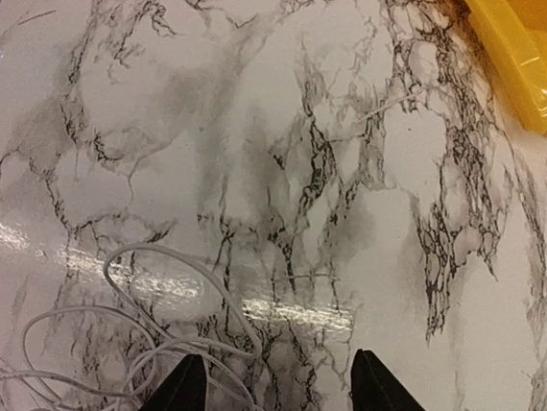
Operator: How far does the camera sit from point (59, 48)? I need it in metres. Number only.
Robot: 0.147
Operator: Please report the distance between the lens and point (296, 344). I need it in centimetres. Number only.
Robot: 13.3
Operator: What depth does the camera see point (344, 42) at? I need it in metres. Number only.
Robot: 0.175
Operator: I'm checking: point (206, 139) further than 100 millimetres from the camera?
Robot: Yes
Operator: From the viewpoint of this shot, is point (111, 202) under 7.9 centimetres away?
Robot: No
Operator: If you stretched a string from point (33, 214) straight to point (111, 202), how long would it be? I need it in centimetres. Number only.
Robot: 4.2
